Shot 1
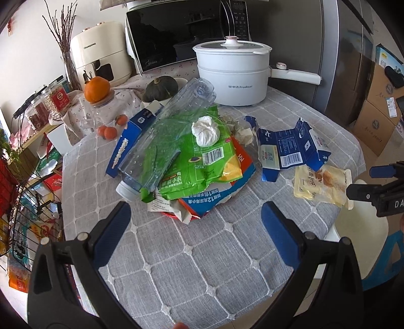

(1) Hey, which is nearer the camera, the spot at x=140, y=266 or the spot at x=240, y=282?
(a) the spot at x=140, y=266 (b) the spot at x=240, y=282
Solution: (b) the spot at x=240, y=282
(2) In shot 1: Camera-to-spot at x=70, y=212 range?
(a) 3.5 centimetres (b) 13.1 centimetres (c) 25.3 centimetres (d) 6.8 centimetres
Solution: (c) 25.3 centimetres
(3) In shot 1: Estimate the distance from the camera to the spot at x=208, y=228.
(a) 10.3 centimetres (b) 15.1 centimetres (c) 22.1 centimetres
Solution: (c) 22.1 centimetres
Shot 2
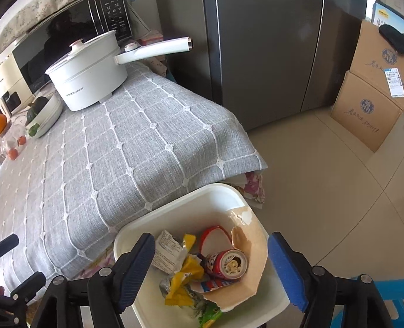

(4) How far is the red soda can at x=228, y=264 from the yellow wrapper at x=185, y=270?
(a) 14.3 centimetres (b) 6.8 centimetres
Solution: (b) 6.8 centimetres
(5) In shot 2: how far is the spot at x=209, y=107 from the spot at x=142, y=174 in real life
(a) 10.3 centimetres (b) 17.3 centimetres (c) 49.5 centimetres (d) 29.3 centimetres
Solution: (b) 17.3 centimetres
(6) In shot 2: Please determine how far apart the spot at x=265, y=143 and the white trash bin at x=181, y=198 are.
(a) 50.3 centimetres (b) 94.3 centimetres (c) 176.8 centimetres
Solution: (a) 50.3 centimetres
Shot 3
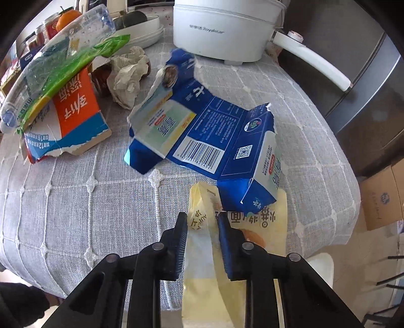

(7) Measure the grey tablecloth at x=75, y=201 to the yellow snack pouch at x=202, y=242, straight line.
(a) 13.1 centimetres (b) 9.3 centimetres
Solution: (a) 13.1 centimetres
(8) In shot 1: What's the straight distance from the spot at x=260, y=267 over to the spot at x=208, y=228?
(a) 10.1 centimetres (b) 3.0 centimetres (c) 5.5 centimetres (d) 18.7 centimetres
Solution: (a) 10.1 centimetres
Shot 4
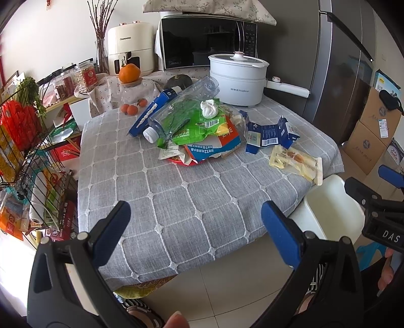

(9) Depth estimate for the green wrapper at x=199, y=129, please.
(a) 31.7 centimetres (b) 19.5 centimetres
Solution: (a) 31.7 centimetres
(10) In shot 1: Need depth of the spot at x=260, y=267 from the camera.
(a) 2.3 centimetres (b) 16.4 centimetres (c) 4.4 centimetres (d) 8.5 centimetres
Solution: (b) 16.4 centimetres
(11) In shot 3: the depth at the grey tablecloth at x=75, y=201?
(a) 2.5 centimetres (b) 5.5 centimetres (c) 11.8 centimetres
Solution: (c) 11.8 centimetres
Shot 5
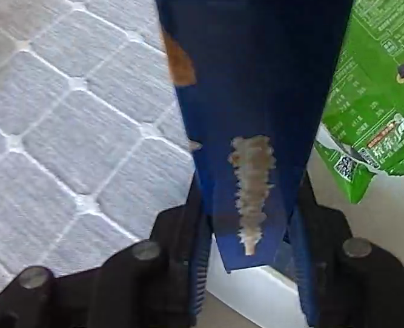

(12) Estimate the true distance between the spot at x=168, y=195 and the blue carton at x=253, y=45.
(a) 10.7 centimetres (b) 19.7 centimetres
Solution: (b) 19.7 centimetres
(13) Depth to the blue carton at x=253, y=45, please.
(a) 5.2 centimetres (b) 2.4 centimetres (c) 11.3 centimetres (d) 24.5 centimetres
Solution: (a) 5.2 centimetres
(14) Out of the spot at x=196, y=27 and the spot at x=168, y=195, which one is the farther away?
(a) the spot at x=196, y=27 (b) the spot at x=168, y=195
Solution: (b) the spot at x=168, y=195
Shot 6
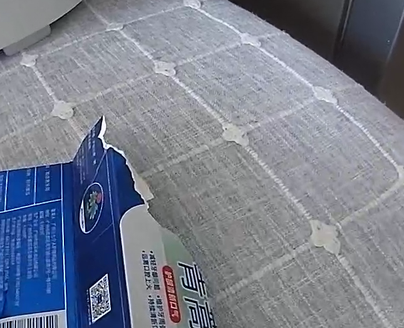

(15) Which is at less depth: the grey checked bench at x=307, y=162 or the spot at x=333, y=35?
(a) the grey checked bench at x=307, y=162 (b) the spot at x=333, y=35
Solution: (a) the grey checked bench at x=307, y=162
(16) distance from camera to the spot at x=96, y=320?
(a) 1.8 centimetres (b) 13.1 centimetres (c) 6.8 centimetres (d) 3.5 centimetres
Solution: (b) 13.1 centimetres
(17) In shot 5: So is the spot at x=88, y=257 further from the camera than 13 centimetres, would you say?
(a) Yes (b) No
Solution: (a) Yes
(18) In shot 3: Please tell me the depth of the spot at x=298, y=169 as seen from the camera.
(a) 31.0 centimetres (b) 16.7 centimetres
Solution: (b) 16.7 centimetres
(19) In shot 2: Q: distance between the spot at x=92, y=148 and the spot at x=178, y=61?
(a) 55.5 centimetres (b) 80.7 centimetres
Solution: (a) 55.5 centimetres
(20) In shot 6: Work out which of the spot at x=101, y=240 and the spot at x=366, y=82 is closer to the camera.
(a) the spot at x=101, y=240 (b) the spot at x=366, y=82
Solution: (a) the spot at x=101, y=240
